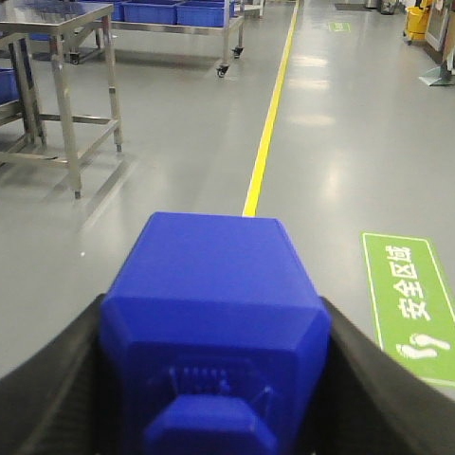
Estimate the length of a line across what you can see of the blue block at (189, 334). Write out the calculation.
Physical size ≈ 4.5 cm
Edge pixels: (100, 334), (328, 334)
Size in pixels = 328 − 100 = 228 px
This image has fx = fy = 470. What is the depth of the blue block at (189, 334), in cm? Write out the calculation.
Distance = focal length × physical size ÷ size in pixels = 470 × 4.5 ÷ 228 = 9.3 cm
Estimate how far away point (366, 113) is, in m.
3.299
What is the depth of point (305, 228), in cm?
201.0
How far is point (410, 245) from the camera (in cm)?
191.9
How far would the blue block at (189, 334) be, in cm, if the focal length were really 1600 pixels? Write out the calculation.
Distance = focal length × physical size ÷ size in pixels = 1600 × 4.5 ÷ 228 = 31.6 cm
